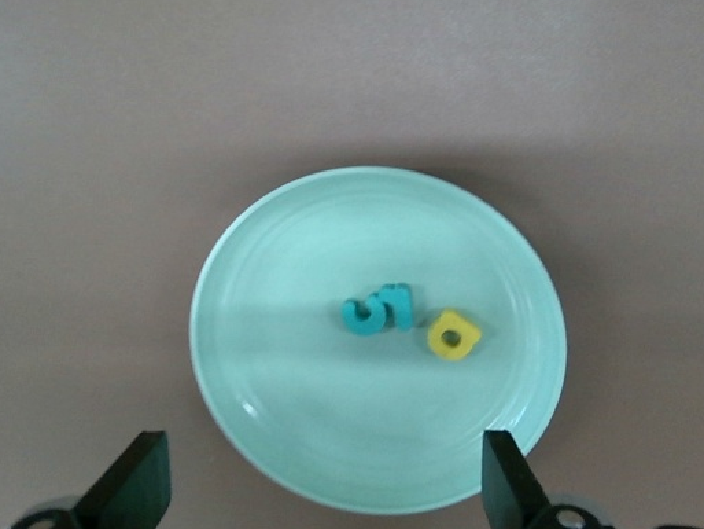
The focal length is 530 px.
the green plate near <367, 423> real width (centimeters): 19.4
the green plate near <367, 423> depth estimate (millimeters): 310
